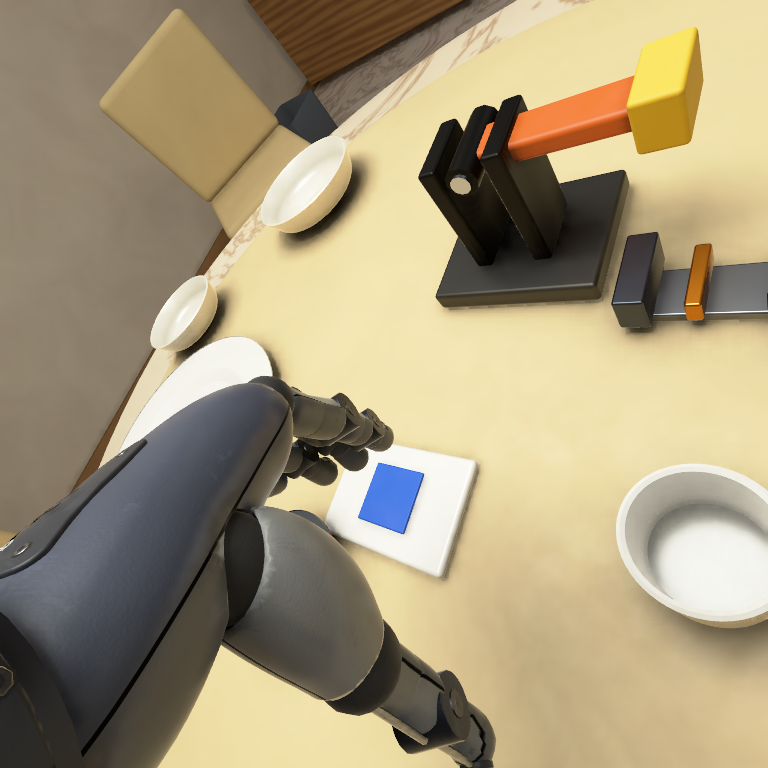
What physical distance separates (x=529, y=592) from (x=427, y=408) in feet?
0.562

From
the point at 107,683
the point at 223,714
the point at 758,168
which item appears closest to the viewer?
the point at 107,683

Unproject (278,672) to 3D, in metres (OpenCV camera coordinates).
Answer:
(-0.022, 0.060, 0.097)

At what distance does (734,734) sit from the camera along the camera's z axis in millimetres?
218

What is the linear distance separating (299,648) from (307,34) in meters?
3.851

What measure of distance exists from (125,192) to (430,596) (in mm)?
2990

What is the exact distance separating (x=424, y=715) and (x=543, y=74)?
0.645 m

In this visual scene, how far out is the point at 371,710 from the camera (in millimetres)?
110

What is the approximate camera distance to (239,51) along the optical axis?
3.072 meters

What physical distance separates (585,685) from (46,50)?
3.276 meters

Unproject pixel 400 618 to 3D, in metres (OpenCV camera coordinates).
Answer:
(0.012, 0.170, 0.340)

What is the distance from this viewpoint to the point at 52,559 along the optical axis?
0.239 feet

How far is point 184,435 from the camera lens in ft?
0.340

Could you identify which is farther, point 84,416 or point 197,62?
point 84,416

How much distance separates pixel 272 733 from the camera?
35.7cm

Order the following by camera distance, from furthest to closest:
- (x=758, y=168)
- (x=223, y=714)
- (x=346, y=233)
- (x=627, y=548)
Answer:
1. (x=346, y=233)
2. (x=223, y=714)
3. (x=758, y=168)
4. (x=627, y=548)

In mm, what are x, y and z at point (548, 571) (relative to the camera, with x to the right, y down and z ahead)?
(104, 119, 297)

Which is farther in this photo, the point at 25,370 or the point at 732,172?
the point at 25,370

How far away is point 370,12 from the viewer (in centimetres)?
281.9

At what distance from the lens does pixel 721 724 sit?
222 millimetres

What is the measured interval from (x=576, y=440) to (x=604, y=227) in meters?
0.174

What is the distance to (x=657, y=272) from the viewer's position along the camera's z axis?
0.325 meters
